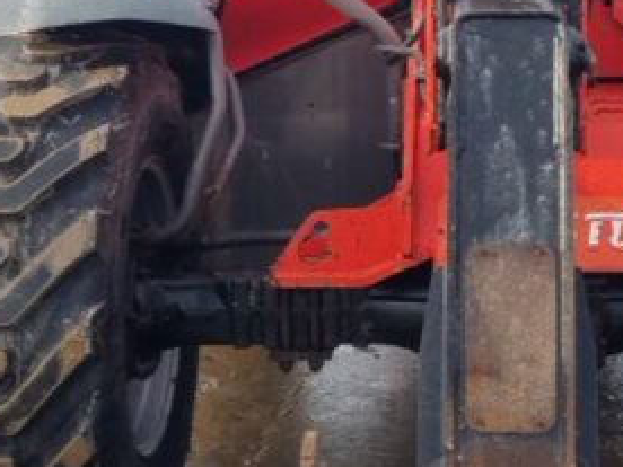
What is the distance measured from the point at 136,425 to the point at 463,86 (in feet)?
5.67

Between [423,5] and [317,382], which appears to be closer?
[423,5]

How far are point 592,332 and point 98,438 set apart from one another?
3.85 ft

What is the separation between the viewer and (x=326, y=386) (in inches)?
231

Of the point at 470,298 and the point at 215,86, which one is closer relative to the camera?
the point at 470,298

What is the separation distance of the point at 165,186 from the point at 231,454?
1.26 metres

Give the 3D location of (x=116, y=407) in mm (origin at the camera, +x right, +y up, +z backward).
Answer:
(-441, -395, -3880)

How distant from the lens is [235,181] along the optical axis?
518cm

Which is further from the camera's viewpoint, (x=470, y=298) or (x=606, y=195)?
(x=606, y=195)

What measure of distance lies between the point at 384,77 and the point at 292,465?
1227mm

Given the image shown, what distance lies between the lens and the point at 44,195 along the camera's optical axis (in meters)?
3.76

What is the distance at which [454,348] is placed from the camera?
3.00 m

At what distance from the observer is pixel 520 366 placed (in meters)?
2.96

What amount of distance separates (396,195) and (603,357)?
0.67 metres

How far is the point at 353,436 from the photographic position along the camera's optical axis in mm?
5372

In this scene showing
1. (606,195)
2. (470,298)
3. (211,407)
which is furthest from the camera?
(211,407)

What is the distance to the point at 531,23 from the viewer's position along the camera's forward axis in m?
3.15

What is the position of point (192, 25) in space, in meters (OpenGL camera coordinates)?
(-0.28, 0.50, -4.06)

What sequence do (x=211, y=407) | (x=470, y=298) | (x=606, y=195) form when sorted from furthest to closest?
(x=211, y=407), (x=606, y=195), (x=470, y=298)

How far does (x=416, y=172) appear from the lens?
4050mm

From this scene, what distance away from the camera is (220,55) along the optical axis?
4282 mm

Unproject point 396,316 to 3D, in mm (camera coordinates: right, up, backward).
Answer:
(210, -207, -4125)

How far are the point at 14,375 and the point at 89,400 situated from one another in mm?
171
